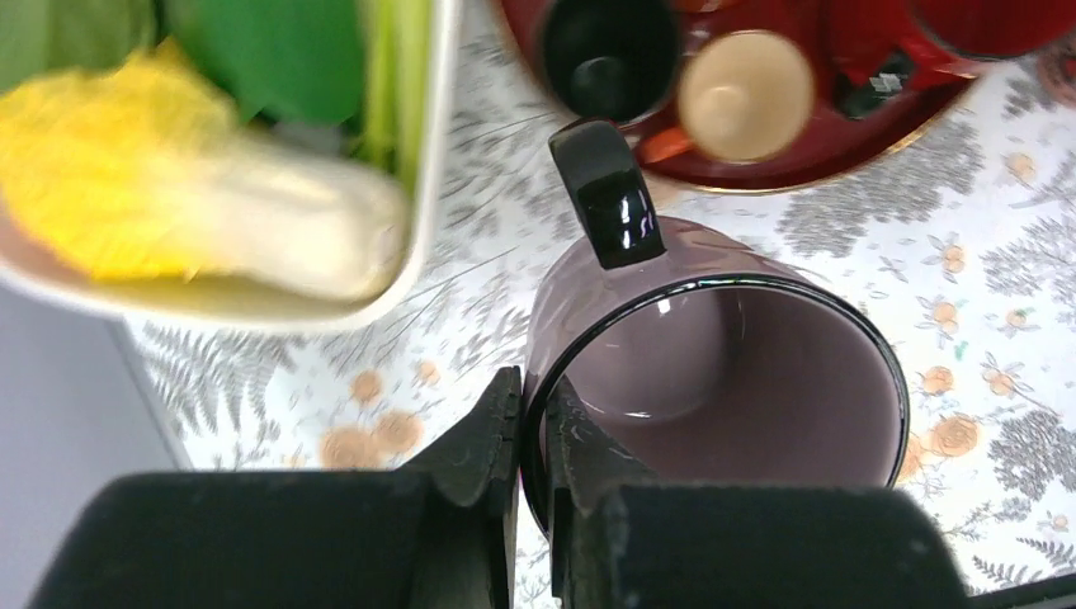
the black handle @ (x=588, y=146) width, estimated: 16 mm
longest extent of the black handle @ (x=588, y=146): 35 mm
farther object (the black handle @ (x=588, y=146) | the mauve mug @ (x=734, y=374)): The mauve mug
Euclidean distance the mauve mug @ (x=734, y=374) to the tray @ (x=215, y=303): 273 mm
